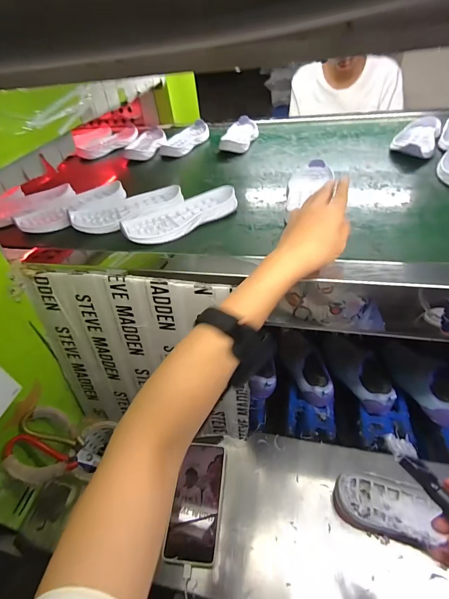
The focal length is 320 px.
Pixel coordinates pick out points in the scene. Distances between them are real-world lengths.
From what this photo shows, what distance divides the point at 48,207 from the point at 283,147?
53.4 cm

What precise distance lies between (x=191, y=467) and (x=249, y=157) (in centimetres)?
65.3

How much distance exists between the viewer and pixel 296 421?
651mm

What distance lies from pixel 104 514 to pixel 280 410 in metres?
0.50

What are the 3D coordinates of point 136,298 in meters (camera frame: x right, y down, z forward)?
(-0.125, -0.001, 0.453)

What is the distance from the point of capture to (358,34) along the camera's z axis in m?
0.09

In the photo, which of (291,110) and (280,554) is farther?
(291,110)

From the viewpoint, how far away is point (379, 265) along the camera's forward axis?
388 millimetres

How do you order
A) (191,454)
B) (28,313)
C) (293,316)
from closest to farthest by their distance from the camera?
(28,313)
(191,454)
(293,316)

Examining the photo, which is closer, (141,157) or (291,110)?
(141,157)

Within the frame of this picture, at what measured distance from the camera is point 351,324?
33.50 inches

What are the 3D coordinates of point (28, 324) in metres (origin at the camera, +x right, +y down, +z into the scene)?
(-0.316, 0.041, 0.513)

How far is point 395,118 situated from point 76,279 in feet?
2.85

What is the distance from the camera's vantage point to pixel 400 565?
1.417 ft

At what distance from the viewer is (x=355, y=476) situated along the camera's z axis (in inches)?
20.11

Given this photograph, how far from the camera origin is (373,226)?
469 millimetres

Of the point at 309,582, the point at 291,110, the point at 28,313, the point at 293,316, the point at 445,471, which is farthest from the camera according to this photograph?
the point at 291,110

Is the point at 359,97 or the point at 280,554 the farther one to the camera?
the point at 359,97

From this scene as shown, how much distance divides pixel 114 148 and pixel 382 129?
69.9 centimetres

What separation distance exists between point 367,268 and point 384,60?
126.6cm

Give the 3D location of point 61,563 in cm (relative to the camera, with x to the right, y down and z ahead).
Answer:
(-10.1, 16.4, 19.8)

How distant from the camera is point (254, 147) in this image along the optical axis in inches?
30.59

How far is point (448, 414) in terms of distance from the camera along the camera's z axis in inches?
23.06
